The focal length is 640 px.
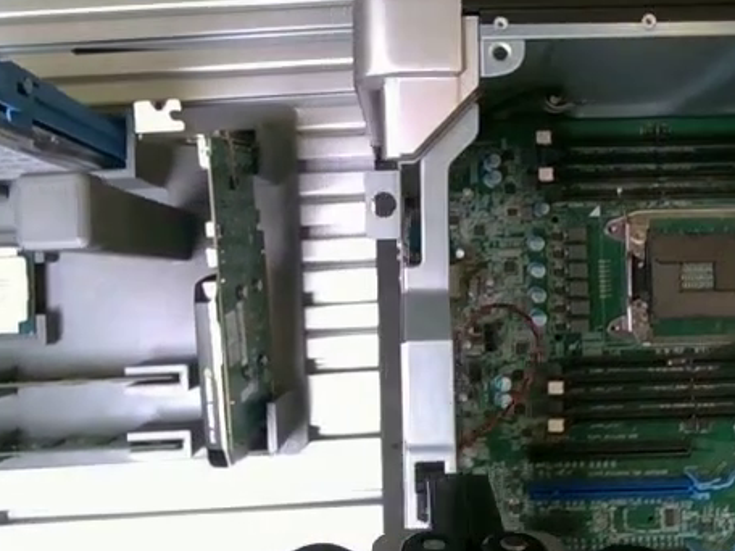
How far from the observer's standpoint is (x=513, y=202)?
1.166 ft

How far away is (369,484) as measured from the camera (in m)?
0.376

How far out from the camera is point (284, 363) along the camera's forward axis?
37.3 centimetres

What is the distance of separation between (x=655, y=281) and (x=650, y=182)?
56 mm

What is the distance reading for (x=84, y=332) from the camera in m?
0.383

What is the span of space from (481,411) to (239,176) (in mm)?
183

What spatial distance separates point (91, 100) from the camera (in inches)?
15.42

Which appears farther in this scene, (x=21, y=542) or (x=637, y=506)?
(x=21, y=542)

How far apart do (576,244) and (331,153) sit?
6.04 inches

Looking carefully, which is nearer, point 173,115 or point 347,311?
point 173,115

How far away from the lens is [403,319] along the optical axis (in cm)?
22.0

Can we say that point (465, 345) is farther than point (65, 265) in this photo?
No

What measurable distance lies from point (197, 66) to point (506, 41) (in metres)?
0.240

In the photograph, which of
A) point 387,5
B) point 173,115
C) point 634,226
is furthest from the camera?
point 634,226

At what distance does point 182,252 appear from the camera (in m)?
0.367

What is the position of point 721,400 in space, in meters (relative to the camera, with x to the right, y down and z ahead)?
(0.198, 0.070, 0.344)

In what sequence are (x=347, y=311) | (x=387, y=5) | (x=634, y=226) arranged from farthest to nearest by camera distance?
(x=347, y=311), (x=634, y=226), (x=387, y=5)

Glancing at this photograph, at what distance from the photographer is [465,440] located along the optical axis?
0.356 meters

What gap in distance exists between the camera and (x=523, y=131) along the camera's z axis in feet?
1.164

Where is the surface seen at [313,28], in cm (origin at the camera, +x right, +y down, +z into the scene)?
(-3.3, -15.1, 38.5)

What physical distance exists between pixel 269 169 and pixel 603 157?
194 millimetres

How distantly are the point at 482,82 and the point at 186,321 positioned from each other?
0.780 feet

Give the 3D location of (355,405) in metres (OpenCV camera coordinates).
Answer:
(-0.007, 0.076, 0.378)
